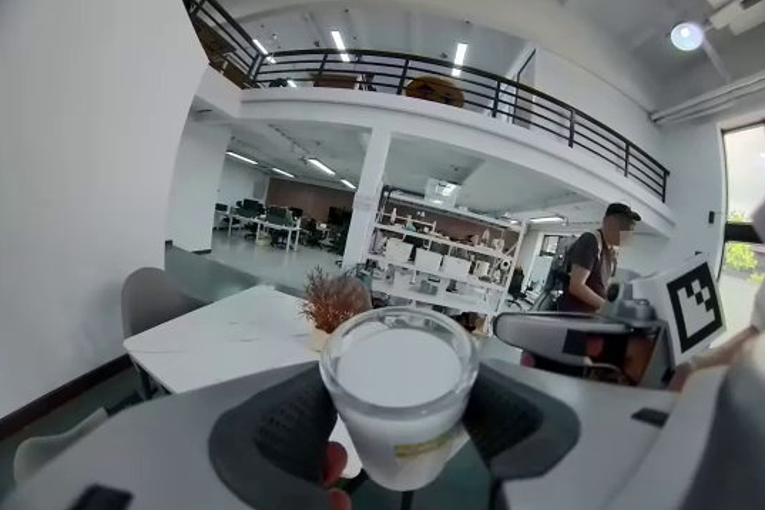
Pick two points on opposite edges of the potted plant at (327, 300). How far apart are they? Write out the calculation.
Actual size ≈ 19.4 cm
Edges: (306, 319), (355, 277)
Size in pixels = √((355 - 306)² + (319 - 277)²) = 65 px
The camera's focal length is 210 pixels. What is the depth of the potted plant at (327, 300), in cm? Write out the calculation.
Distance from the camera = focal length · actual size / size in pixels = 210 · 19.4 / 65 = 62.7 cm
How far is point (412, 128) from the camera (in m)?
2.418
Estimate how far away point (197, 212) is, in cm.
340.5
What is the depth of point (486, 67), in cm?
381.2
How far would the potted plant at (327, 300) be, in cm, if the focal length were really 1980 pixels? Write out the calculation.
Distance from the camera = focal length · actual size / size in pixels = 1980 · 19.4 / 65 = 591.0 cm
